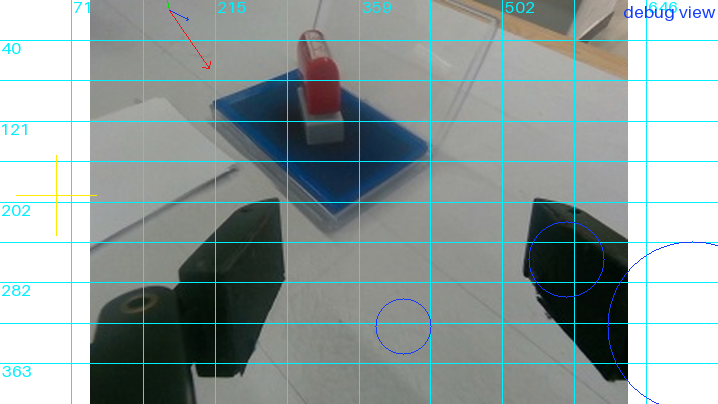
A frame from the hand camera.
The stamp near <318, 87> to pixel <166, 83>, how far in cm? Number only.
16.6

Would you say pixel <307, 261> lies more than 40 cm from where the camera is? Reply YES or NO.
NO.

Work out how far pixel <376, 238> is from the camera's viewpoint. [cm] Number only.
20.9

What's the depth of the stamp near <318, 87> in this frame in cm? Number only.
20.9

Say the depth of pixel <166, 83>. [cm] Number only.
30.2

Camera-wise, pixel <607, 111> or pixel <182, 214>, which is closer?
pixel <182, 214>

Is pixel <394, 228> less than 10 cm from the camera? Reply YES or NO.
NO.

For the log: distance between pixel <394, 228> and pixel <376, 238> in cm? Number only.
1.3

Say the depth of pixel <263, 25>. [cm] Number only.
37.7

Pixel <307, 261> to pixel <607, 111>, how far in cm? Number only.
28.4

